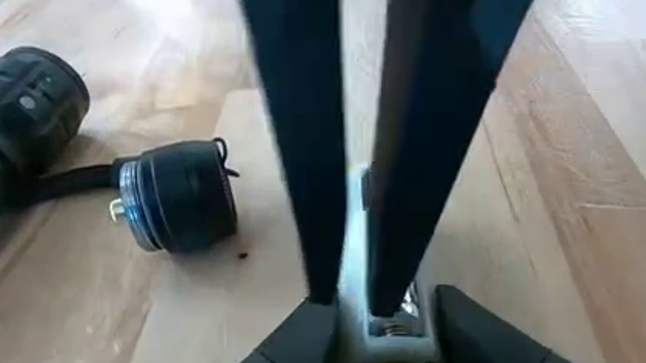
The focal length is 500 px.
1. What's the camera depth reading for point x=205, y=109?
(1) 7 inches
(2) 4 inches
(1)
2. What's the camera depth reading for point x=256, y=97?
(1) 7 inches
(2) 15 inches
(1)
3. What's the camera depth reading for point x=94, y=302?
(1) 3 inches
(2) 5 inches
(2)
4. What's the camera depth reading for point x=369, y=119?
(1) 2 inches
(2) 4 inches
(3) 1 inch
(4) 7 inches
(4)
5. What's the camera depth reading for point x=549, y=293?
(1) 3 inches
(2) 4 inches
(2)
6. How far apart, point to point, are point x=259, y=45 and point x=451, y=29?
(1) 1 inch
(2) 2 inches
(1)
